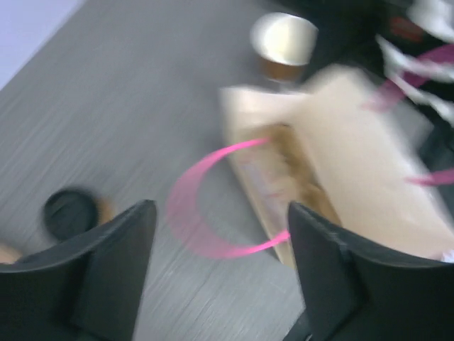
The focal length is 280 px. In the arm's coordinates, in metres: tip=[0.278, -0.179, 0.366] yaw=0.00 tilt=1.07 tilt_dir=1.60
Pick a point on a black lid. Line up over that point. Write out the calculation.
Black lid: at (69, 213)
Where the gripper would land: (232, 219)
Offset right in the picture ≈ -0.234 m
Offset up in the picture ≈ 0.006 m
Picture right, in the arm's axes = (cos(yaw), sin(yaw)) = (cos(0.00), sin(0.00)) = (1.000, 0.000)
Picture up, in the arm's axes = (-sin(yaw), cos(yaw)) = (0.000, 1.000)
Move = offset right × picture right + offset up × picture up = -0.234 × (1.000, 0.000) + 0.006 × (0.000, 1.000) = (-0.234, 0.006) m
Goal = tip + move = (0.278, -0.179) + (-0.234, 0.006) = (0.044, -0.173) m
Length of the move = √((-0.234)² + 0.006²) = 0.234 m
Lined up before moving (within 0.02 m)? 0.234 ≥ 0.02, so no
